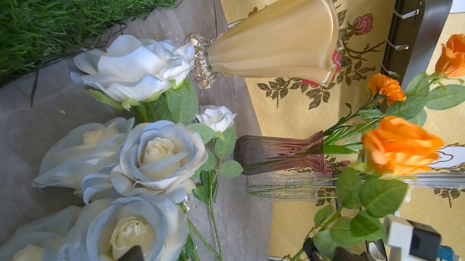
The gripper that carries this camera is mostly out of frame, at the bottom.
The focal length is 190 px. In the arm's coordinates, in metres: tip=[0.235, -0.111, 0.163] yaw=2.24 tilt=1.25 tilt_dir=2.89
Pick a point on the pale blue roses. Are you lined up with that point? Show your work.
Pale blue roses: pixel (160, 154)
Spot straight below the gripper: (113, 237)
Gap right in the picture ≈ 0.034 m
Gap up in the picture ≈ 0.056 m
Picture right, in the arm's axes = (cos(yaw), sin(yaw)) = (cos(2.24), sin(2.24)) = (-0.620, 0.784)
Picture up, in the arm's axes = (-sin(yaw), cos(yaw)) = (-0.784, -0.620)
Move = gap right · picture right + gap up · picture up = 0.034 · (-0.620, 0.784) + 0.056 · (-0.784, -0.620) = (-0.065, -0.008) m
Goal = tip + move = (0.235, -0.111) + (-0.065, -0.008) = (0.170, -0.119) m
Length of the move = √((-0.065)² + (-0.008)²) = 0.065 m
Lined up (within 0.02 m)? 0.065 ≥ 0.02, so no
